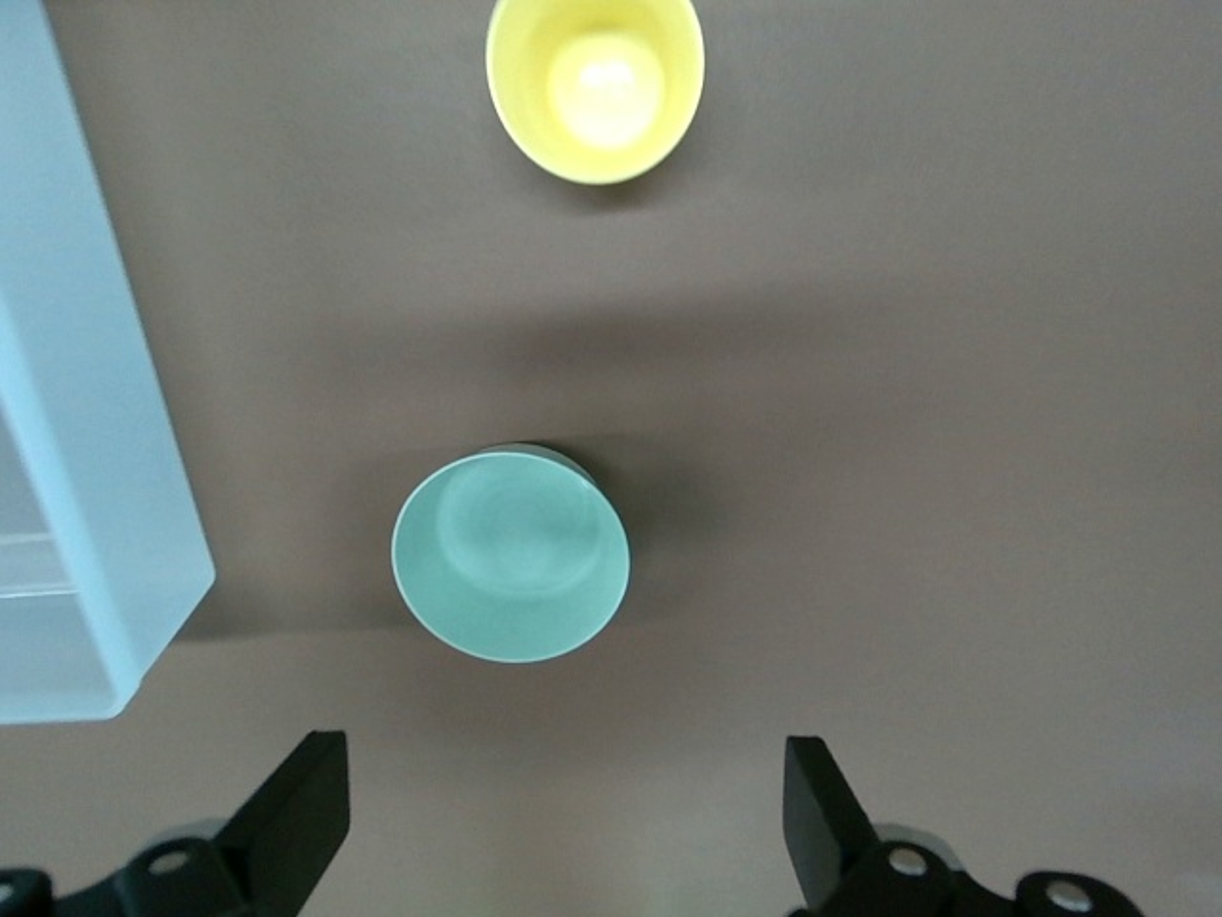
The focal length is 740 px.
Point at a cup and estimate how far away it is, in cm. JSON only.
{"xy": [594, 86], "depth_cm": 33.0}
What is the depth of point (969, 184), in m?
0.35
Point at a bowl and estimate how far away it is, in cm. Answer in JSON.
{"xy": [510, 553], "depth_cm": 42.6}
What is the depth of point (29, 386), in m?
0.30
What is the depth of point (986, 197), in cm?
35.2
